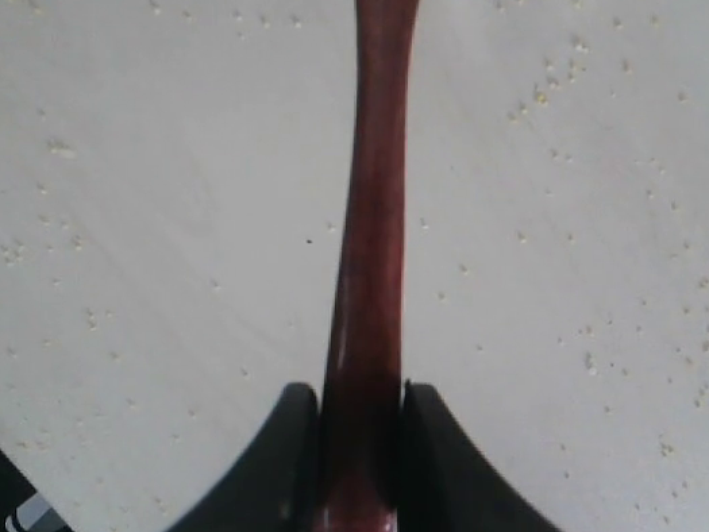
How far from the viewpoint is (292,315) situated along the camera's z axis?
236 mm

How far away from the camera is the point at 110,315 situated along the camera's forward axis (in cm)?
23.8

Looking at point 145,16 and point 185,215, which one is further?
point 185,215

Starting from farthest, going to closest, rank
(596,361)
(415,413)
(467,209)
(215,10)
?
1. (596,361)
2. (467,209)
3. (215,10)
4. (415,413)

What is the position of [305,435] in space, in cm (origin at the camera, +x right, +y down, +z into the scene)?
(-0.7, 2.4, 9.6)

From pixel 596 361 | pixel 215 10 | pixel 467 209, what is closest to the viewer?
pixel 215 10

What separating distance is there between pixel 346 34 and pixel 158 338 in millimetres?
124

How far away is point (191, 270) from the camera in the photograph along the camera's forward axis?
9.06 inches

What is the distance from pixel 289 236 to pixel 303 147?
31mm

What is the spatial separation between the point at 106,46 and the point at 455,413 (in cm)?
17.3

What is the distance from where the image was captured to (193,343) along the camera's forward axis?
0.241 meters

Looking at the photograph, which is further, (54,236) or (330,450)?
(54,236)

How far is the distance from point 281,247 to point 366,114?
0.114 meters

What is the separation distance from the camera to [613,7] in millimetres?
194

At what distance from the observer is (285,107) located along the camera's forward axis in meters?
0.208

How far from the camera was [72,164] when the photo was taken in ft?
0.710

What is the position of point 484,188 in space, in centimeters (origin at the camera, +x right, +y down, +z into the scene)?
(4.2, -2.5, 21.6)

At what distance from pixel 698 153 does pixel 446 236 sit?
83mm

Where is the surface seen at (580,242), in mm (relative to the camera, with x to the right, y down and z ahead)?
(76, -8, 223)

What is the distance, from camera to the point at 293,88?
0.673ft

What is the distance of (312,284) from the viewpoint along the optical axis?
23.1 centimetres

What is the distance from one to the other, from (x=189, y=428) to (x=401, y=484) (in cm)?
16.9

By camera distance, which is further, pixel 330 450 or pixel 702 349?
pixel 702 349
